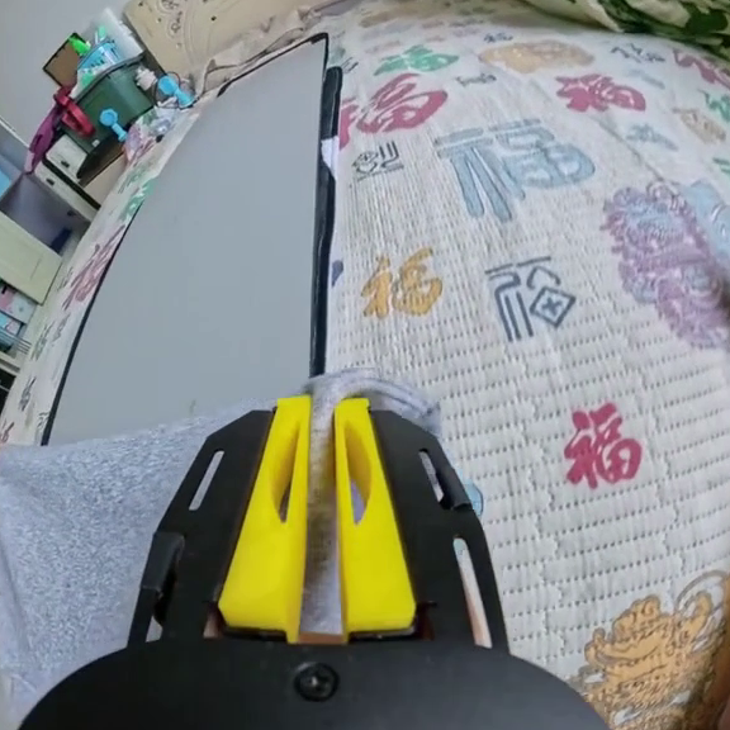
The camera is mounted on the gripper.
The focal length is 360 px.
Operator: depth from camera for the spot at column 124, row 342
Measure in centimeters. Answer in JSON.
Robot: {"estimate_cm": 64.6}
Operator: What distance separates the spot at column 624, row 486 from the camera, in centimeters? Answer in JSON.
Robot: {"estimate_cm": 28.4}
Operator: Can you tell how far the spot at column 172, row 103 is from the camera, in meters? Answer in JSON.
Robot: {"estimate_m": 1.954}
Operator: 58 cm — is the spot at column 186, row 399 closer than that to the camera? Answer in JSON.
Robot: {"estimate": true}
